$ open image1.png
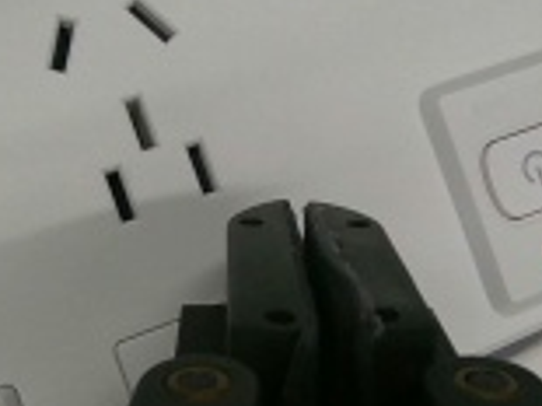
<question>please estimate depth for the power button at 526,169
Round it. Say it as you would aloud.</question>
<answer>Five inches</answer>
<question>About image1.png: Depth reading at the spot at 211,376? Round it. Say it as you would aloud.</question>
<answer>Three inches</answer>
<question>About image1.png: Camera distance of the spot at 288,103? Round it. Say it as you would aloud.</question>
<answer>Five inches</answer>
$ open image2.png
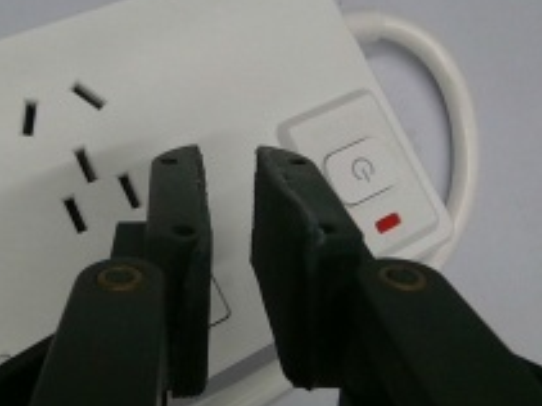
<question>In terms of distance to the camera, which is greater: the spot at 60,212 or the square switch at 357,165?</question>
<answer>The square switch at 357,165</answer>
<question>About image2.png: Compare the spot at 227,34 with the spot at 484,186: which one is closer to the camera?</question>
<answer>The spot at 227,34</answer>
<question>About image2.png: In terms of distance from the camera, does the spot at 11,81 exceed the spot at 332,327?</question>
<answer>Yes</answer>
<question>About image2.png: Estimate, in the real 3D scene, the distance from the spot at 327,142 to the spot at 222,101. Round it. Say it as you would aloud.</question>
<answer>One inch</answer>
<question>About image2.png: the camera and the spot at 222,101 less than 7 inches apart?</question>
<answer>Yes</answer>
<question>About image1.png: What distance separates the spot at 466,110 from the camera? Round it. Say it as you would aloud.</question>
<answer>Five inches</answer>
